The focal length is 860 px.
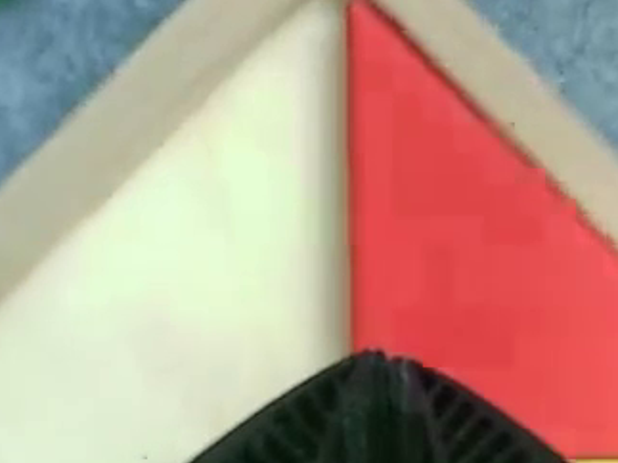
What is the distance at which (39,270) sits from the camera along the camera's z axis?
138 millimetres

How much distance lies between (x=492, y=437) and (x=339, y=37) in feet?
0.21

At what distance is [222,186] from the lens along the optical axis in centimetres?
13.6

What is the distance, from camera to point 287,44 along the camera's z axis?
0.13 meters

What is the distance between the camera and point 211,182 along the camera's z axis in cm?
13.6

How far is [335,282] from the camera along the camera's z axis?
13.6cm

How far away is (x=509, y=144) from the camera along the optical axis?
0.13 metres

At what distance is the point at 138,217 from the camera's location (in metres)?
0.14

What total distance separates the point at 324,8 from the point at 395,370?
0.06 meters

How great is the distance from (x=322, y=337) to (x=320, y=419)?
0.088ft

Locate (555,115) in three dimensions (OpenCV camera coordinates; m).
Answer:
(0.037, -0.018, 0.126)

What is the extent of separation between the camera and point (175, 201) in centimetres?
13.7

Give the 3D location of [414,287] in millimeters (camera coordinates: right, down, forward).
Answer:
(15, 8, 127)

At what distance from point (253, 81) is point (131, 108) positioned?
1.8cm

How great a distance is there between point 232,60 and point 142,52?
0.01 metres

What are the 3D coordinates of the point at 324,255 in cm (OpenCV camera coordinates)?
(0.2, 0.4, 13.6)

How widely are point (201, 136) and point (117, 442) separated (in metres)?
0.05

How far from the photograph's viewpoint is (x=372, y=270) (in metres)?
0.13
